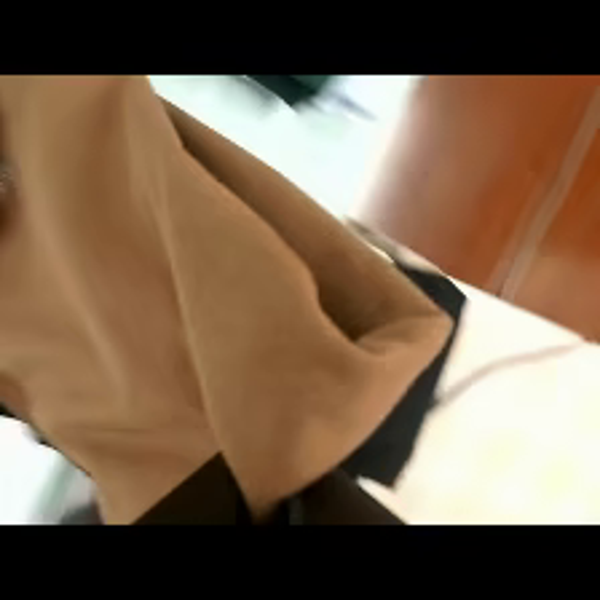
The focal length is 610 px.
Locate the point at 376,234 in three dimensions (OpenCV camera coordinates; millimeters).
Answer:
(90, -77, 477)

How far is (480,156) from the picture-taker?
0.493m

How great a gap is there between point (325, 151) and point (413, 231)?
97 mm

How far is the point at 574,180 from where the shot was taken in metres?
0.519

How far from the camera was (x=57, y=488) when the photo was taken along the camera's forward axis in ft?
1.455

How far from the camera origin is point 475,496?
55.0 cm

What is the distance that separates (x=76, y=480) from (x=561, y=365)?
42.2 cm

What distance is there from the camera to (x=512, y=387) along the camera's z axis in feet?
1.770

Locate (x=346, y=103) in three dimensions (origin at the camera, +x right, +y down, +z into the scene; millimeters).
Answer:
(63, -169, 451)

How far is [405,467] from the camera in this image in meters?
0.520

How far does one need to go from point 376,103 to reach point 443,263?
13.8 centimetres

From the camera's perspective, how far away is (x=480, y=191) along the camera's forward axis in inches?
19.63

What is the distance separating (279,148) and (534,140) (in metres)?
0.220

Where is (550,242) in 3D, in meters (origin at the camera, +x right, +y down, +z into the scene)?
(0.246, -0.077, 0.523)

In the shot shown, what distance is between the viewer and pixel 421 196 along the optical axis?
0.484 metres

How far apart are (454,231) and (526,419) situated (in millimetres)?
186

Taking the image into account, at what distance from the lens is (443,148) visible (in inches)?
19.00

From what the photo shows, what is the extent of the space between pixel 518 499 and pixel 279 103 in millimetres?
406
